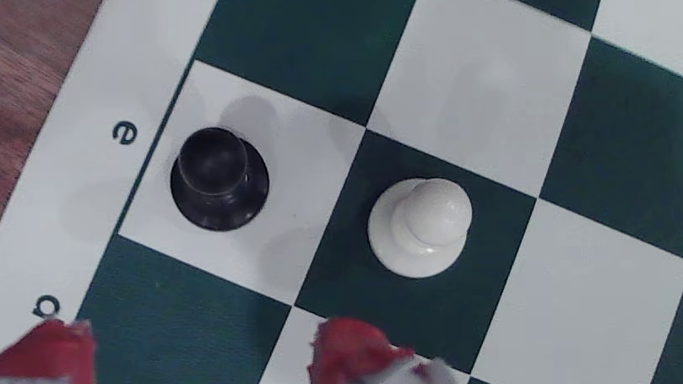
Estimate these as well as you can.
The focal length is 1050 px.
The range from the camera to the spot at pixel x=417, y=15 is 211 mm.
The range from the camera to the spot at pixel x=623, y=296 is 203 mm.
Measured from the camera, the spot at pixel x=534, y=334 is 201 mm away.
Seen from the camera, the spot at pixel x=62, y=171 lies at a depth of 200 mm.
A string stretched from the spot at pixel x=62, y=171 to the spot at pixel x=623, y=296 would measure 115 mm.
